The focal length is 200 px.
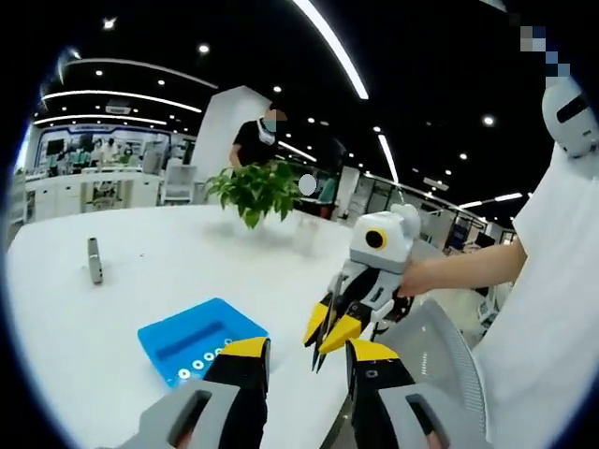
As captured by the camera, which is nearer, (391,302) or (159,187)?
(391,302)

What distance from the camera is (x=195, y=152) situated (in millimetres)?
2901

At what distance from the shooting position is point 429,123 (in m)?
2.317

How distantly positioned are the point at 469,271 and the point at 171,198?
2.933 meters

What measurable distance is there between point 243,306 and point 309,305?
16.0 cm

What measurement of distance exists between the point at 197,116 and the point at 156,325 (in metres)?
5.765

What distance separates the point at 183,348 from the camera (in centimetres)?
22.7

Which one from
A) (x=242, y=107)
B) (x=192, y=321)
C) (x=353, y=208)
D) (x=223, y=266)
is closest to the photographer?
(x=192, y=321)

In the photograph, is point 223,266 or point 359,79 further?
point 359,79

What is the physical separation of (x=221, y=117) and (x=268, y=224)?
2.718 m

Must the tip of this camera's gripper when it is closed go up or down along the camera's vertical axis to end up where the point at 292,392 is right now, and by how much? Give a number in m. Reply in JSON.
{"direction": "down", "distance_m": 0.157}

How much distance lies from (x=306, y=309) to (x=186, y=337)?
0.277 metres

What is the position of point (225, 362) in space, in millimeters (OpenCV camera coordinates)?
(-40, 56, 74)

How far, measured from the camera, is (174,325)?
22.4cm

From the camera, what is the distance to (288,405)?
0.203 metres

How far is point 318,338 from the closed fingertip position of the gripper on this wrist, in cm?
7.5

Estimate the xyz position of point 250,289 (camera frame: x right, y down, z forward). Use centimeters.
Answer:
(-14.7, 11.1, 45.5)

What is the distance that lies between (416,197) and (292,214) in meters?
4.354

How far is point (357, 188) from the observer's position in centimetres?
526.3

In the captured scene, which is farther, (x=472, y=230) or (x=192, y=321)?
(x=472, y=230)

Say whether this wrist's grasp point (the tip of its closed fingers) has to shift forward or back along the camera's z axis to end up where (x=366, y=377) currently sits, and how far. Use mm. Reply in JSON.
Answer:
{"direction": "back", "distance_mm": 49}

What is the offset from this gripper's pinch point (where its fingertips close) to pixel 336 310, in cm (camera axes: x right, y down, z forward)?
(2.4, 1.3, 8.9)

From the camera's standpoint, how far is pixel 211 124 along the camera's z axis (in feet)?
8.637

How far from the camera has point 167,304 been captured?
0.299 metres

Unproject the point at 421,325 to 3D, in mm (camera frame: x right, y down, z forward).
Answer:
(203, 149, 301)

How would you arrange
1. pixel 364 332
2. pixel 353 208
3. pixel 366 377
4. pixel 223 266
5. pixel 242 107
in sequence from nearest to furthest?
pixel 366 377, pixel 364 332, pixel 223 266, pixel 242 107, pixel 353 208

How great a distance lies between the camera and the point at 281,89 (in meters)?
2.341
